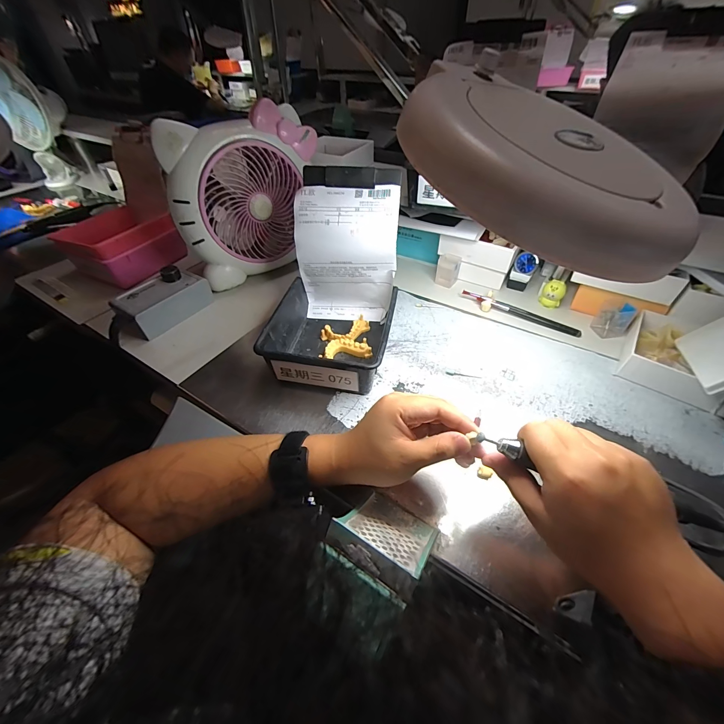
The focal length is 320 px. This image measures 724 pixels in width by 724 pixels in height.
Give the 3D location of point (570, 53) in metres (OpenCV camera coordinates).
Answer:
(1.033, -1.528, 1.597)

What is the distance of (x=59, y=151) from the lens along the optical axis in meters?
1.147

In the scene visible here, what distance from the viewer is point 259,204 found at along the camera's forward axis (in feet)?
1.804

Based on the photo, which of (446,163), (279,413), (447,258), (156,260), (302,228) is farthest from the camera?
(156,260)

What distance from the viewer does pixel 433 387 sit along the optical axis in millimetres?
440

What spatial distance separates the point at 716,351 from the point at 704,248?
173mm

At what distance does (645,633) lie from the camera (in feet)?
0.649

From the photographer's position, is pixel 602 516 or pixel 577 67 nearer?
pixel 602 516

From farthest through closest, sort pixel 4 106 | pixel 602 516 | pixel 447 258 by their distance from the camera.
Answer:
pixel 4 106 > pixel 447 258 > pixel 602 516

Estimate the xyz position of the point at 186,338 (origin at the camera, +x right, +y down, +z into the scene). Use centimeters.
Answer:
(-29.2, -3.9, 53.6)

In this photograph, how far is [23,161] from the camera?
109.8 cm

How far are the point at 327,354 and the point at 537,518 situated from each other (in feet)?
1.022

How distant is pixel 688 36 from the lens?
413 millimetres

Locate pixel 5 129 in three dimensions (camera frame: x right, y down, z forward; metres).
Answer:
(-0.923, -0.602, 0.834)

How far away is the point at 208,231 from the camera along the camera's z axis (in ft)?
1.765

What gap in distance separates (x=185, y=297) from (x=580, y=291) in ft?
2.181

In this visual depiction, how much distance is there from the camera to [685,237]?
201 mm

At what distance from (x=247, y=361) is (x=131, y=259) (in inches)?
14.60

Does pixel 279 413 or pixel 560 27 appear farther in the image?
pixel 560 27

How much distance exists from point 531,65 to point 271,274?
54.8 cm

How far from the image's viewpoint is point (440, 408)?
277 mm

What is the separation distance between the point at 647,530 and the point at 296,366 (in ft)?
1.168

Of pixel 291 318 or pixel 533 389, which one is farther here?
pixel 291 318
